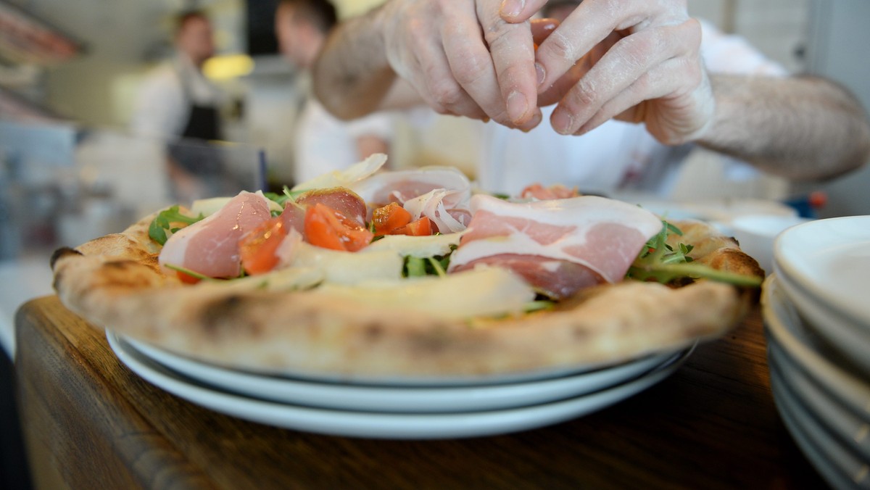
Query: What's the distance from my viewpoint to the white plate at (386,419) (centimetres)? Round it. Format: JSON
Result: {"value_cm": 25}
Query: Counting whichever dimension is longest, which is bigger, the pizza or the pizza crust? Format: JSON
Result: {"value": "pizza"}
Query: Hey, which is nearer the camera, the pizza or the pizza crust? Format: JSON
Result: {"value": "pizza crust"}
